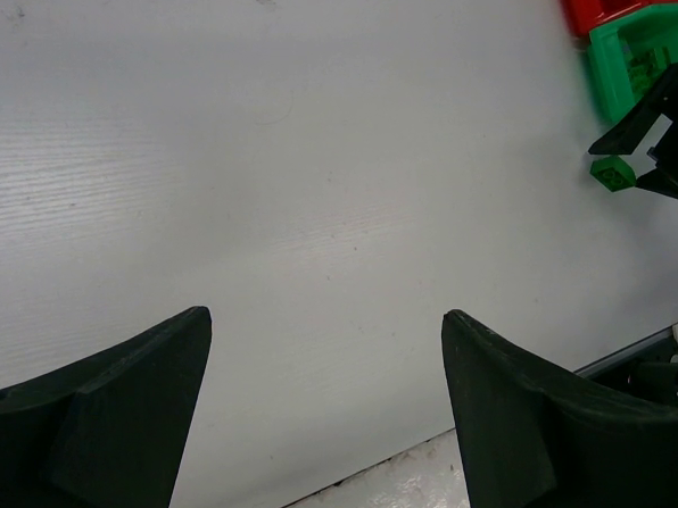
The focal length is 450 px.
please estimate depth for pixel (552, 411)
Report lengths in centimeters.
7.1

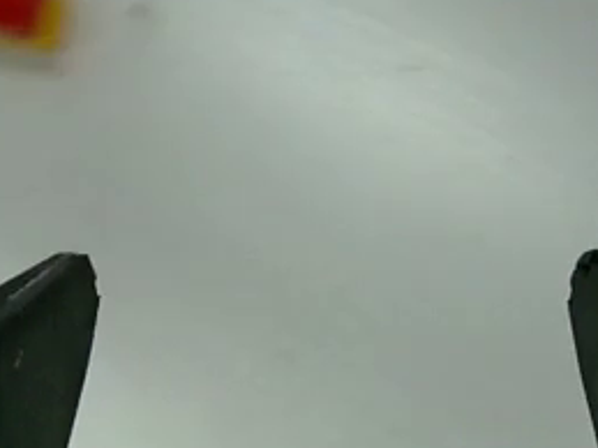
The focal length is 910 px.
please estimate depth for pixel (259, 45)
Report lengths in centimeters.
43.5

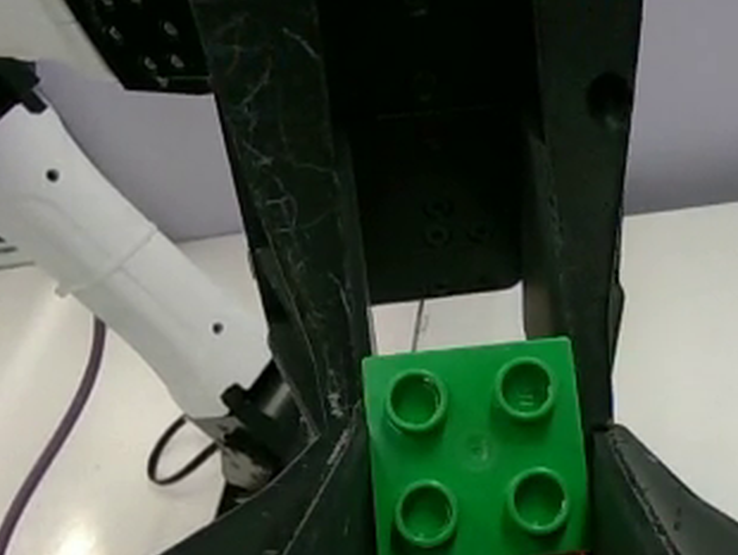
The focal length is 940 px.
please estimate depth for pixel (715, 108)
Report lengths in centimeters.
71.1

